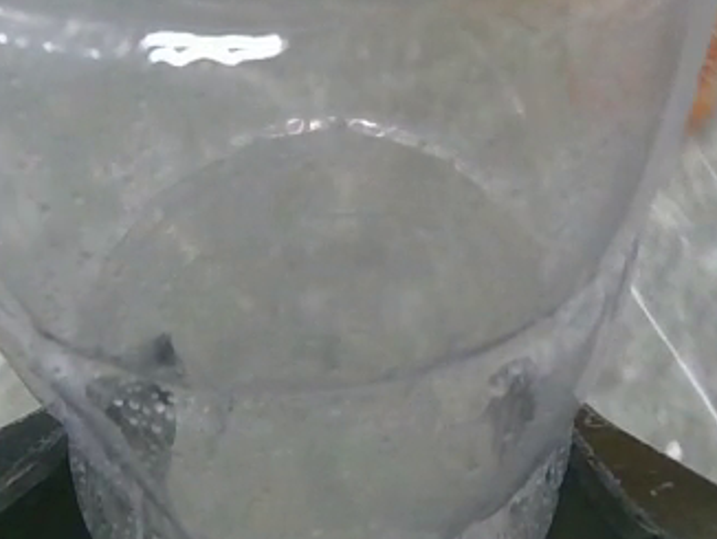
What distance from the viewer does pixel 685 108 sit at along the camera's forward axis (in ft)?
1.45

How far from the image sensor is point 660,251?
0.41 metres

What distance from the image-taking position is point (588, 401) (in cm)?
37.1

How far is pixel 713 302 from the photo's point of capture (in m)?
0.40

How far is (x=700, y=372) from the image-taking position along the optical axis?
14.95 inches

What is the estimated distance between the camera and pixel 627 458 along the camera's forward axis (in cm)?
9.6

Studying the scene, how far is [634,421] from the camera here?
36.8cm

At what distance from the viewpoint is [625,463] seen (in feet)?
0.31
